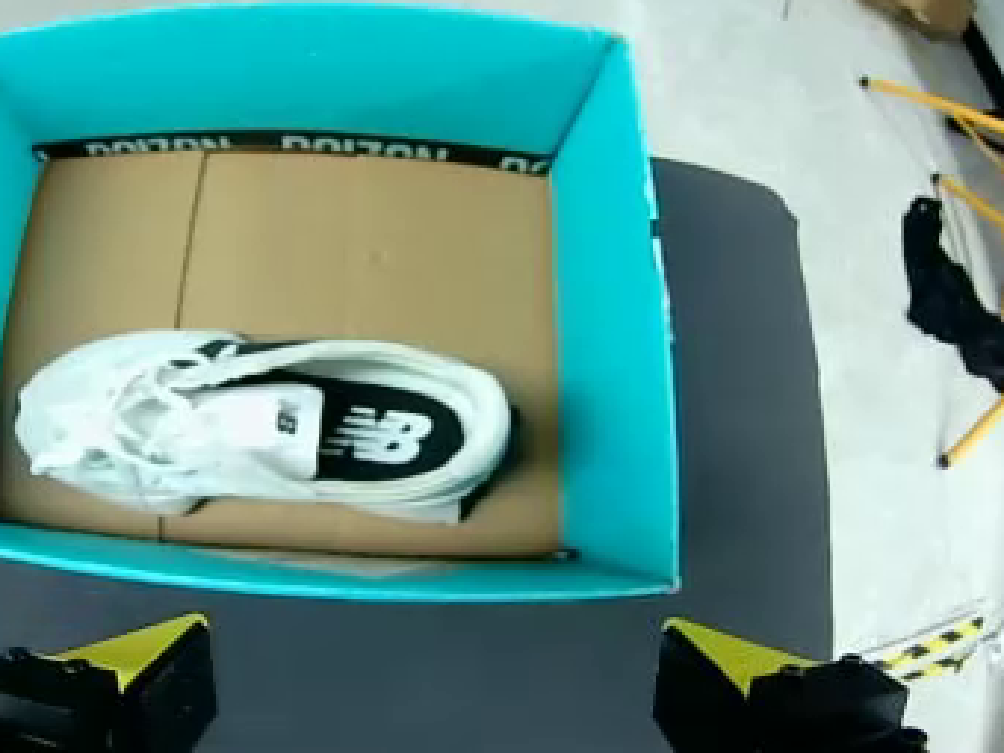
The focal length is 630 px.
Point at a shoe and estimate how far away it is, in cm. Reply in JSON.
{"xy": [160, 420], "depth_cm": 29.7}
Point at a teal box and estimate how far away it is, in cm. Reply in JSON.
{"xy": [524, 95], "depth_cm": 34.5}
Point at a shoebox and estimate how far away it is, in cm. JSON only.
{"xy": [423, 178], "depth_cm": 41.8}
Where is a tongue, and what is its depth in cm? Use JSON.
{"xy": [273, 420], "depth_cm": 29.6}
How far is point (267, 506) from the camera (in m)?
0.369
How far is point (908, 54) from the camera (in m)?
1.631
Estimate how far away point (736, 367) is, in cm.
43.0
